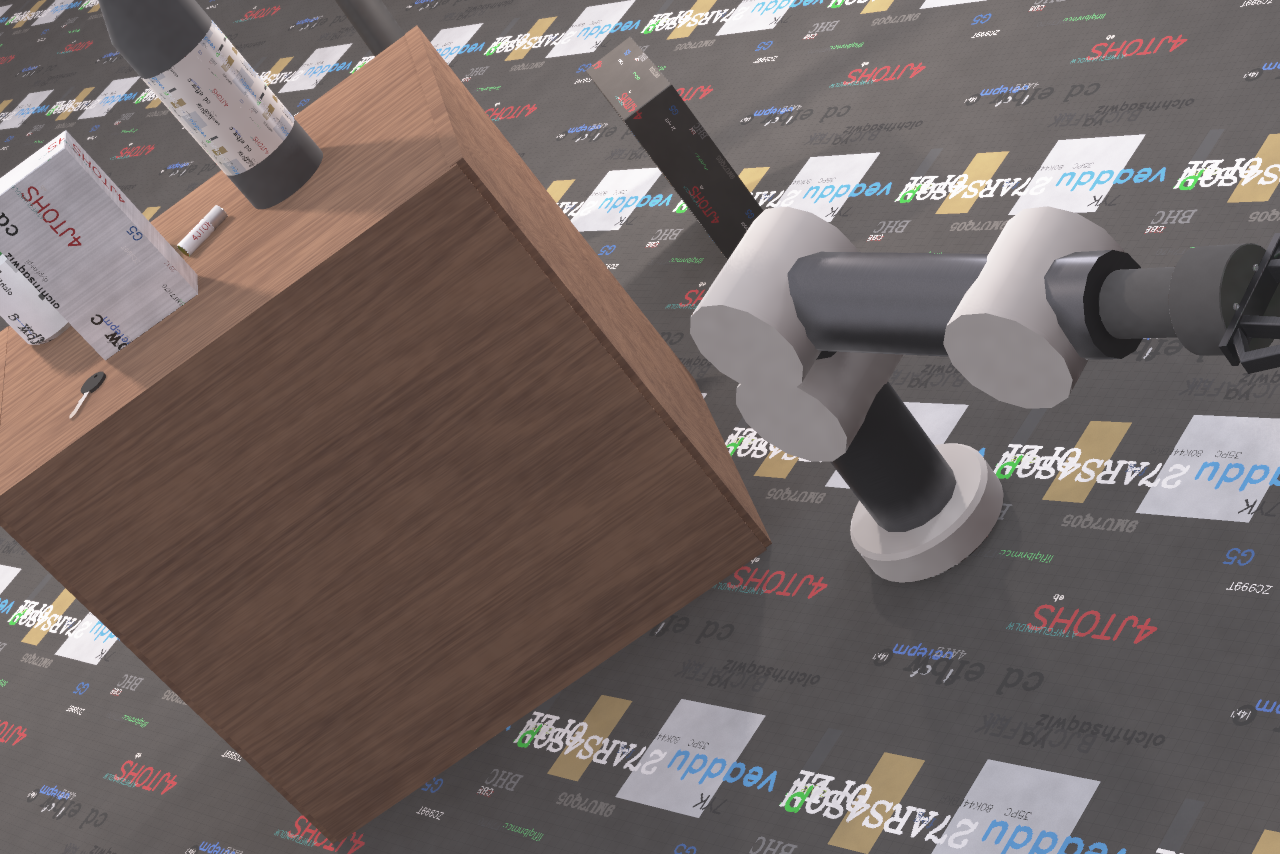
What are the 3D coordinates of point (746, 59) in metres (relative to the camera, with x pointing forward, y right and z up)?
(2.800, 0.127, 0.437)

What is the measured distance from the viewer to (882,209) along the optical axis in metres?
2.37

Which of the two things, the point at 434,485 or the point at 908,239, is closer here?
the point at 434,485

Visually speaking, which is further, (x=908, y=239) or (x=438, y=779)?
(x=908, y=239)

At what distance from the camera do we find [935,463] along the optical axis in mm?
1902

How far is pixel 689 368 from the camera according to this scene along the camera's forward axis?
236.8 centimetres

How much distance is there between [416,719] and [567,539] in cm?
21.9

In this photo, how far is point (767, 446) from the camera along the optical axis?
218.7 centimetres

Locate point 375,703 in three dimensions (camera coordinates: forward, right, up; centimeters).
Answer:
(206.8, -23.3, -24.3)

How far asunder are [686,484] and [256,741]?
0.44 metres

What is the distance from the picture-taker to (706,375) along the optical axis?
7.676ft

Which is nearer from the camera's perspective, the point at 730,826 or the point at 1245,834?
the point at 1245,834

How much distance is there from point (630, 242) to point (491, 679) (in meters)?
0.71

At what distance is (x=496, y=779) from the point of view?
81.15 inches

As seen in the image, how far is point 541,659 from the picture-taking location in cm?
208.0

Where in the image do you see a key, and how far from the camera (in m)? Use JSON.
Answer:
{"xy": [87, 390], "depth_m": 1.944}

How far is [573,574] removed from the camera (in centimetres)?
204.4

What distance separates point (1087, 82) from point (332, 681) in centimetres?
94.3
